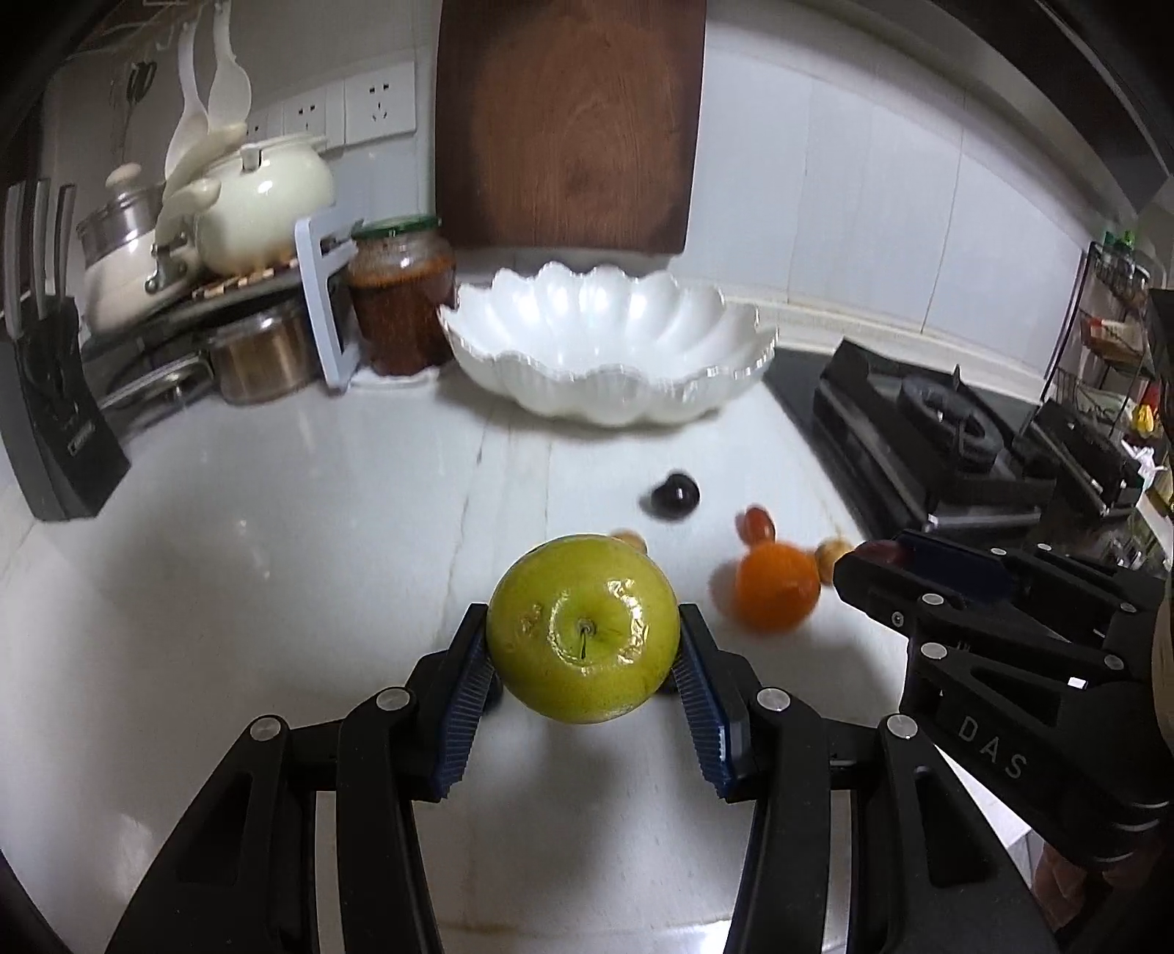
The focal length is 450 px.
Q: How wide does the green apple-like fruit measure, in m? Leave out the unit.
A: 0.044
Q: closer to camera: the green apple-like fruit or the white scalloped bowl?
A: green apple-like fruit
